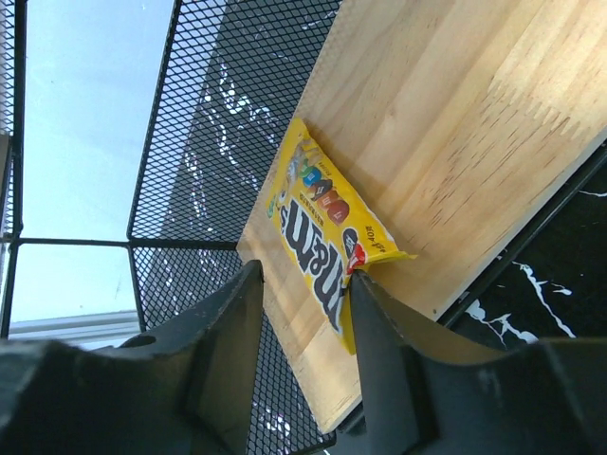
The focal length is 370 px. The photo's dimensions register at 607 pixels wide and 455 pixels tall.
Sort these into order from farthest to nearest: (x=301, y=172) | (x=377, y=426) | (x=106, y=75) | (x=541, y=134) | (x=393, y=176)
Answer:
(x=106, y=75) > (x=301, y=172) > (x=393, y=176) > (x=541, y=134) > (x=377, y=426)

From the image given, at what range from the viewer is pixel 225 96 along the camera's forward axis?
0.363 m

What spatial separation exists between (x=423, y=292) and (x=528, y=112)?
7.7 centimetres

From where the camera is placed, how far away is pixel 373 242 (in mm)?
148

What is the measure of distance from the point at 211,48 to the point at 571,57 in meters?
0.363

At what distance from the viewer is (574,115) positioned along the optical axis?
11.3cm

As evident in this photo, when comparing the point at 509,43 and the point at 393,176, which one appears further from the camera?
the point at 393,176

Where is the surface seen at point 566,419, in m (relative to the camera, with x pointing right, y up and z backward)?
(0.021, -0.015, -0.030)

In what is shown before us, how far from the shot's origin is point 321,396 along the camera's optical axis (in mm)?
205

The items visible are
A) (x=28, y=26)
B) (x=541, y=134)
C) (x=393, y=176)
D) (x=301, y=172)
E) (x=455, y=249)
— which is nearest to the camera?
(x=541, y=134)

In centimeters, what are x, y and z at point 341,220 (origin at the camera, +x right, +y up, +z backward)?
(1.5, 0.5, -16.1)

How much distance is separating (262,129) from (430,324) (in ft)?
0.804

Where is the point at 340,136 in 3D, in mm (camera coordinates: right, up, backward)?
(18, 51, -198)

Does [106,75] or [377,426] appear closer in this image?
[377,426]

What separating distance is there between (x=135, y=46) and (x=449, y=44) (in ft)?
1.070

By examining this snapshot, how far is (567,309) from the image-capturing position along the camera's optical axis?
12.5 cm

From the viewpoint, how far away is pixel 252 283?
119mm

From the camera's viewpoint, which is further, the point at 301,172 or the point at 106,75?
the point at 106,75

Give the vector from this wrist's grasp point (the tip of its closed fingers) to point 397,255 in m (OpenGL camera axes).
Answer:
(0.038, 0.010, 0.002)

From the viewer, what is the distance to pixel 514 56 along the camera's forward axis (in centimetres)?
12.7

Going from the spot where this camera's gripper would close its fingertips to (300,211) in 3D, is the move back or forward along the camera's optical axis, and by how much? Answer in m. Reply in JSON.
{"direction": "forward", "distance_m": 0.037}

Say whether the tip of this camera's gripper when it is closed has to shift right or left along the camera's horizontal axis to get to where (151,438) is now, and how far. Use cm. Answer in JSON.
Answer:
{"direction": "left", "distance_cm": 2.0}

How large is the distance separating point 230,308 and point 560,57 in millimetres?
126

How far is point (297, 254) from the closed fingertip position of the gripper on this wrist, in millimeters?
38

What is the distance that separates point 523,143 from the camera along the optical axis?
0.124m

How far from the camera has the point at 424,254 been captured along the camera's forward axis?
0.155 metres

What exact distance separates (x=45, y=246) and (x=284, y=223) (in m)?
0.405
